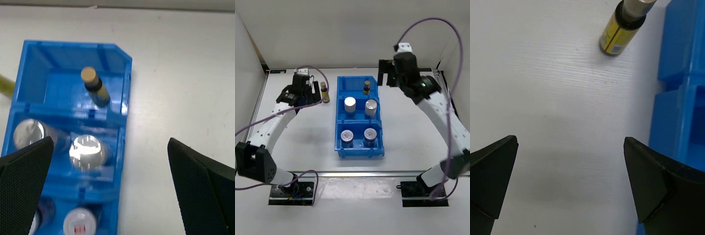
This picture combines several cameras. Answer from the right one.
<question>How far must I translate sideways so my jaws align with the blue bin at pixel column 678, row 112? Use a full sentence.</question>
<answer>I need to move sideways to line up with the blue bin at pixel column 678, row 112, and the move is 0.133 m right.</answer>
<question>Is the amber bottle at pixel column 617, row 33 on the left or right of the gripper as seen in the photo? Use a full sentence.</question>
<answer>Measured against the claw, the amber bottle at pixel column 617, row 33 lies right.</answer>
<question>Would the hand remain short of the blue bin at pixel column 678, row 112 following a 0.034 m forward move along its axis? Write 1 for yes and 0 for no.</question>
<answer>1</answer>
